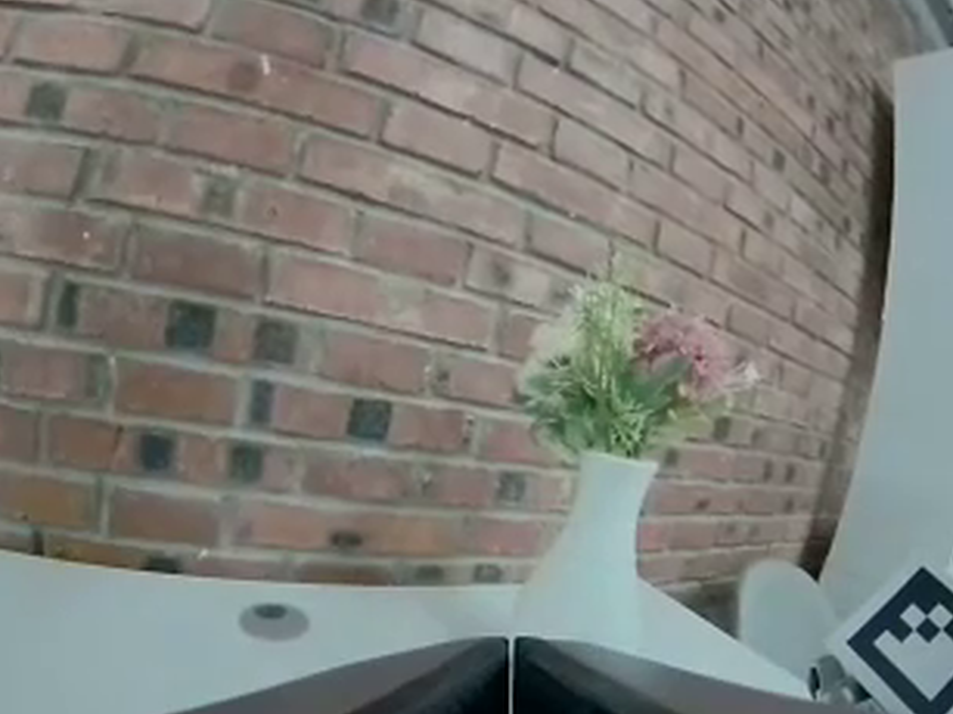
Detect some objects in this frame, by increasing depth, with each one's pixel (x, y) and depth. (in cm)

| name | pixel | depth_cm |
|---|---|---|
| white vase | [585, 588] | 32.2 |
| white chair | [783, 613] | 70.4 |

